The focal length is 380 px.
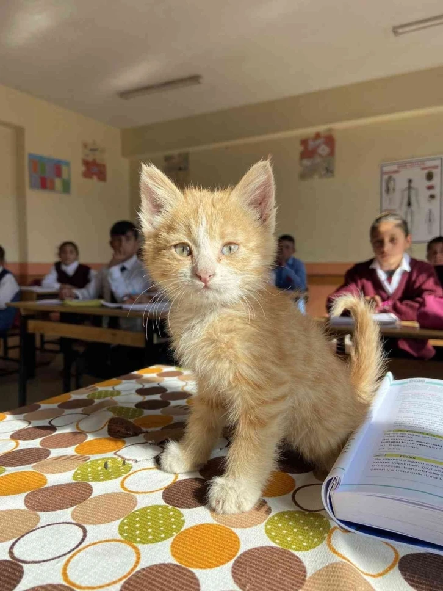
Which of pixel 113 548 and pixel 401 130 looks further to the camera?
pixel 401 130

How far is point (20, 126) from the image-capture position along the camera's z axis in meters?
4.07

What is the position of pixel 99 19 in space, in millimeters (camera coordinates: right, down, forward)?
(-870, -1968, 2744)

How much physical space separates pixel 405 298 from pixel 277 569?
1.67m

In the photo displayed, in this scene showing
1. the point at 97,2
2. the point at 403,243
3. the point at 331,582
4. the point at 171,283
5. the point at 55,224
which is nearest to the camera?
the point at 331,582

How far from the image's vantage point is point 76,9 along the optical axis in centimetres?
263

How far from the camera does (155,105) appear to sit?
435cm

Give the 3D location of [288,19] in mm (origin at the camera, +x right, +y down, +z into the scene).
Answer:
(474, -1954, 2725)

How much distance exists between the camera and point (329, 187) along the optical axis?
4.07 meters

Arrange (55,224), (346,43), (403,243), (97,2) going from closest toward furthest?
1. (403,243)
2. (97,2)
3. (346,43)
4. (55,224)

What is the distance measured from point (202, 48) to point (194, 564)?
354 cm

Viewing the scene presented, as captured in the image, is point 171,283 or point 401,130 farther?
point 401,130

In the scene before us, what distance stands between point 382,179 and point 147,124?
298cm

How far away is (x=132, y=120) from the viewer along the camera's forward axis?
4.84 meters

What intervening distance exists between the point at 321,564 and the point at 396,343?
1.44 metres

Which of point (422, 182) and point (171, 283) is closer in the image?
point (171, 283)

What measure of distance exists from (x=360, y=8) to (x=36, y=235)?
3.68 m

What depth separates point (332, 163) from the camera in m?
4.04

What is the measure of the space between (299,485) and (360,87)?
4125 mm

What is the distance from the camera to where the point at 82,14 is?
2680 mm

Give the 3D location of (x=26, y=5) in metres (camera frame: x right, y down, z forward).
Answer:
(-1.32, -1.97, 2.60)

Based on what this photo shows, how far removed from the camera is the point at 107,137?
5.02 m

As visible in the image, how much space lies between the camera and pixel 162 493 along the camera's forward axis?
530 millimetres
